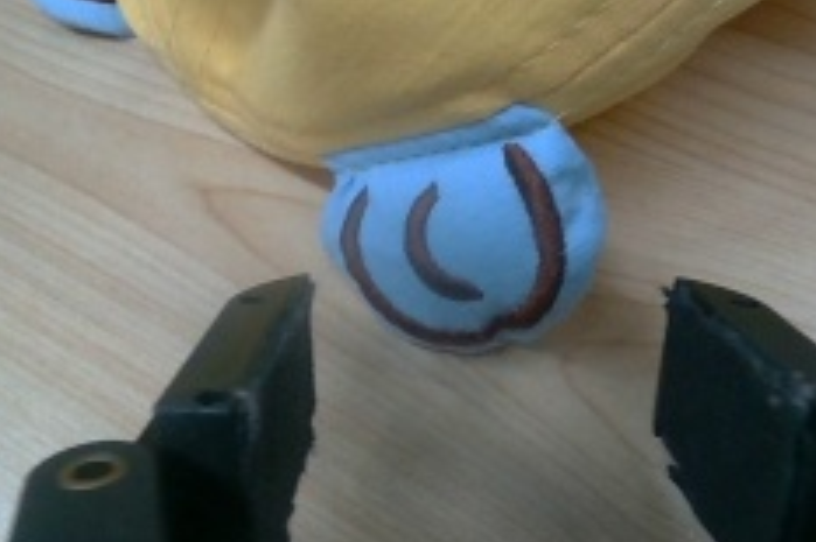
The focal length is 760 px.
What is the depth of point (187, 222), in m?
0.15
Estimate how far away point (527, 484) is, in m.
0.12
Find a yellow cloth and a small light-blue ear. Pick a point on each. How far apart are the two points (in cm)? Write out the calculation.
Yellow cloth: pixel (358, 15), depth ≈ 9.0 cm
Small light-blue ear: pixel (460, 225), depth ≈ 10.6 cm
Difference in the image plane ≈ 2.6 cm
Depth difference = 10.6 − 9.0 = 1.6 cm
Total distance = √(difference in the image plane² + depth difference²) = √(2.6² + 1.6²) = 3.1 cm
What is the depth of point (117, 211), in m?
0.15
